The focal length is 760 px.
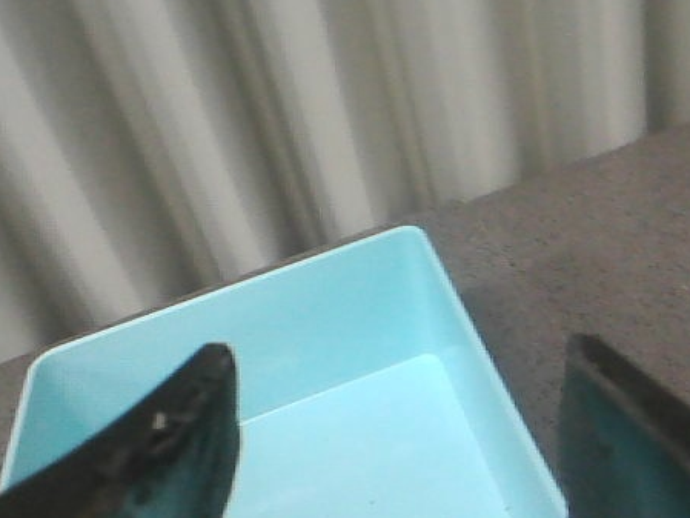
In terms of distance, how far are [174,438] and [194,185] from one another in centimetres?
56.4

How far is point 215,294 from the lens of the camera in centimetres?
45.8

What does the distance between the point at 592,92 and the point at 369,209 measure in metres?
0.219

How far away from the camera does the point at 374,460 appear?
45.8cm

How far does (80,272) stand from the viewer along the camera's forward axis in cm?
64.9

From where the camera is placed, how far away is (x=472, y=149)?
2.158 ft

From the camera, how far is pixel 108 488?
0.081m

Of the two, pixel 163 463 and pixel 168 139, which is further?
pixel 168 139

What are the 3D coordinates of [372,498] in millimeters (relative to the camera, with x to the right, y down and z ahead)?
(16, 135, 437)

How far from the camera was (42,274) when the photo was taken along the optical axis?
0.666 meters

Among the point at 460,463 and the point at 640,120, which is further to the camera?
the point at 640,120

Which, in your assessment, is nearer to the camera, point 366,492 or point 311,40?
point 366,492

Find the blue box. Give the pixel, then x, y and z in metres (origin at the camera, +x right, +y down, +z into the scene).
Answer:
(346,322), at (0.001, 0.040, 0.488)

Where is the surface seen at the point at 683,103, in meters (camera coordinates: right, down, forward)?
(0.310, -0.142, 0.674)

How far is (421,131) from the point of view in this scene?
0.673 metres

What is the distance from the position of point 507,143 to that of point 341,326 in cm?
25.2

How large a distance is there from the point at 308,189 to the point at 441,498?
0.329 meters

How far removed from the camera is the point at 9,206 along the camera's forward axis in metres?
0.632
